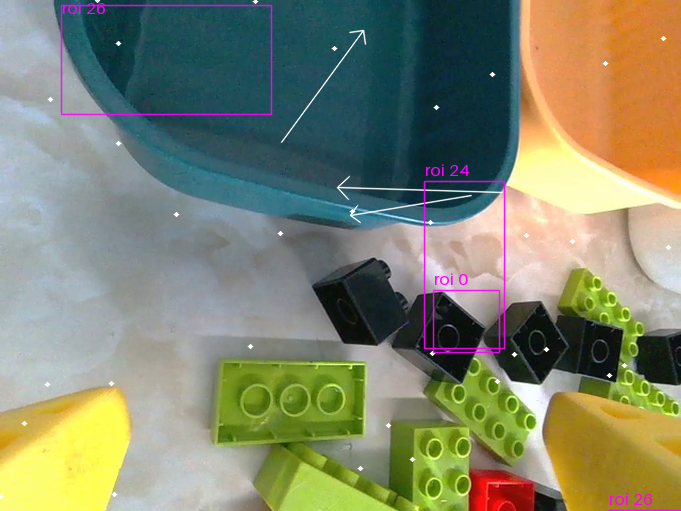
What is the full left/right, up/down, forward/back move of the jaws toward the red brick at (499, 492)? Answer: right: 78 millimetres / down: 114 millimetres / forward: 60 millimetres
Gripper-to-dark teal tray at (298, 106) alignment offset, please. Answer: left: 19 millimetres / up: 50 millimetres
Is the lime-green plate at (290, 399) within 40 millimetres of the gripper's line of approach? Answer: no
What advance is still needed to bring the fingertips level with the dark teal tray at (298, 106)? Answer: 145 millimetres
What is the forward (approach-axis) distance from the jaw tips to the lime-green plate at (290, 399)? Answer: 59 millimetres
